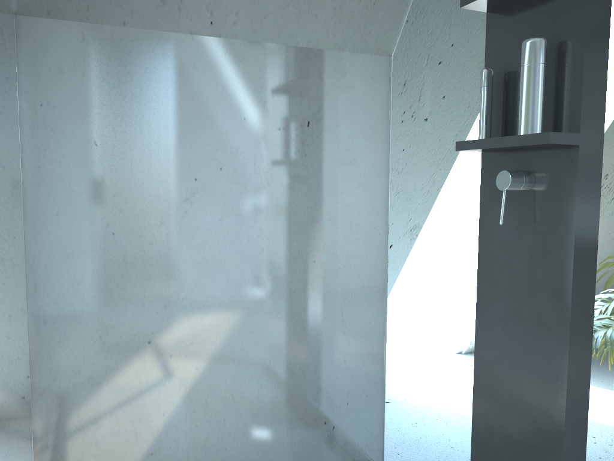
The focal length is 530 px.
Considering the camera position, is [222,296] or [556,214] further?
[222,296]

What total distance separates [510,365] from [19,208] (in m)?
1.12

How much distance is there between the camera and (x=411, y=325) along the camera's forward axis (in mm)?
1547

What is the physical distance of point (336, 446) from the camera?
165cm

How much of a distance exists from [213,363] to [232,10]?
0.94m

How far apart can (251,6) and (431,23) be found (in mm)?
477

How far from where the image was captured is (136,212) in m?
1.36

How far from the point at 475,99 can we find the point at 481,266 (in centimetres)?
40

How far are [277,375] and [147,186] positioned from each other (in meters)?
0.65

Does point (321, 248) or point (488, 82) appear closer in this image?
point (488, 82)

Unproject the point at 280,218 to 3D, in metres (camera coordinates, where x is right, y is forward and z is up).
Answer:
(-0.07, 1.51, 0.03)

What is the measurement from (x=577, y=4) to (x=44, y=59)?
1134 millimetres

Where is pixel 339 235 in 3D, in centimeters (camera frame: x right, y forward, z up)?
(10, 159, -2)

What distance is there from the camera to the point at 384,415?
1700 millimetres

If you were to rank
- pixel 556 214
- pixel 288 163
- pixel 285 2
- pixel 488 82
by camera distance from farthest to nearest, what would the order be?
pixel 288 163 > pixel 285 2 > pixel 488 82 > pixel 556 214

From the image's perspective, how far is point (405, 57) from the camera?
153cm

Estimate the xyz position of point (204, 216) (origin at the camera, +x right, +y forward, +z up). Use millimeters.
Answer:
(-274, 1426, 38)

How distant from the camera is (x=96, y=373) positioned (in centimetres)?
135

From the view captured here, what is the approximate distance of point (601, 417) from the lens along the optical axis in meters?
0.98

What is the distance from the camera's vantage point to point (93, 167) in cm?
131

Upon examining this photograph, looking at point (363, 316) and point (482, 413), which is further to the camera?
point (363, 316)

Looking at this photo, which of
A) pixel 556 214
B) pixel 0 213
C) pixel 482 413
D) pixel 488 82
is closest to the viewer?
pixel 0 213

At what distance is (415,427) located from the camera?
5.05 ft
